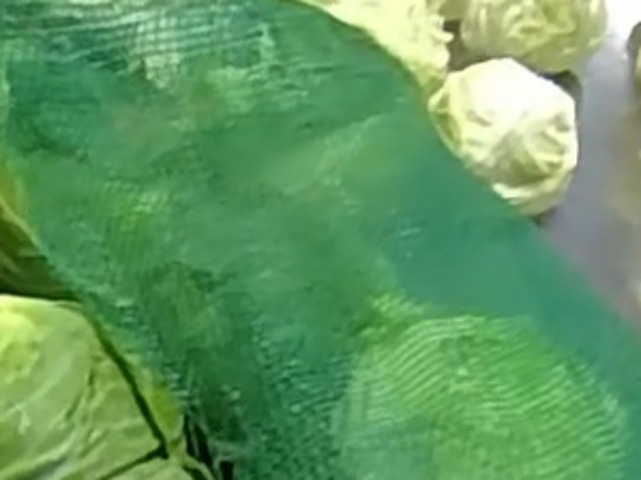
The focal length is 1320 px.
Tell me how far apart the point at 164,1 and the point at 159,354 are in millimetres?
272

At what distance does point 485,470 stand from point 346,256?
0.509 feet

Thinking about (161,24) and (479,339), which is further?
(161,24)

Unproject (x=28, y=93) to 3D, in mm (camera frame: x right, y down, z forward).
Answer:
(-180, -91, 813)

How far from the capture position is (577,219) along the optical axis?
4.035 ft

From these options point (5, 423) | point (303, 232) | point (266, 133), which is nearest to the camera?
point (5, 423)

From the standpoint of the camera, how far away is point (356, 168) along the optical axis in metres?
0.822

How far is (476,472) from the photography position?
61.0cm

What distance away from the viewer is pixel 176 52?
0.849 meters

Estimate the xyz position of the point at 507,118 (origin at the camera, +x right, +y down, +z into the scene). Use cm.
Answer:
(13.8, -9.0, 98.8)

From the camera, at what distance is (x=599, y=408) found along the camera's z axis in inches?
25.20

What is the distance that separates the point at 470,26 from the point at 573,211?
0.197m

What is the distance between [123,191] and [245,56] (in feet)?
0.412

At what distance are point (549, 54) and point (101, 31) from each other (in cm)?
50.6

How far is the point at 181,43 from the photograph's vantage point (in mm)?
855

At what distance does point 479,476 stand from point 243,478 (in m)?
0.142

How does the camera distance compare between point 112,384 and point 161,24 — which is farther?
point 161,24

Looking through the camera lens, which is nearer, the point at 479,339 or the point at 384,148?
the point at 479,339

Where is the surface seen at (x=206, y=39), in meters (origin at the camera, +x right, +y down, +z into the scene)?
(-0.073, -0.128, 0.847)

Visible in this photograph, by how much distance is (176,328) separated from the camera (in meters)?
0.694

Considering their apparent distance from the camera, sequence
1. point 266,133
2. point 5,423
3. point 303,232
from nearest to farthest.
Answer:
point 5,423 < point 303,232 < point 266,133

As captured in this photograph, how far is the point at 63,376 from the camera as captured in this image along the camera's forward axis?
635 mm

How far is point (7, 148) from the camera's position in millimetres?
806
